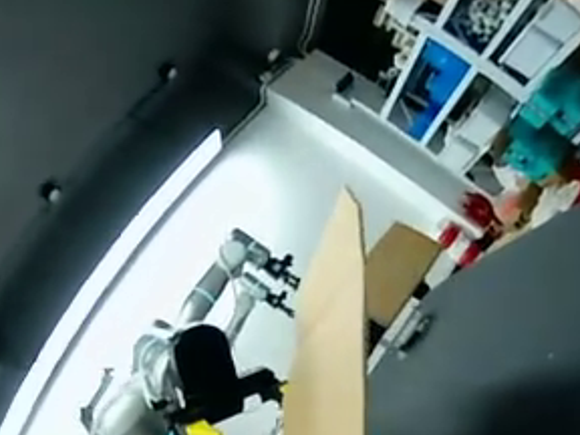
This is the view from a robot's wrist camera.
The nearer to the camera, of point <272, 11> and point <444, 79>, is point <444, 79>.
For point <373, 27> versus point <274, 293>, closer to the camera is point <274, 293>.
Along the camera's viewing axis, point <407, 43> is 2.9 metres out.
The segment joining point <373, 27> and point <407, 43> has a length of 0.8 metres.
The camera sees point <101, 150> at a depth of 3.5 metres.
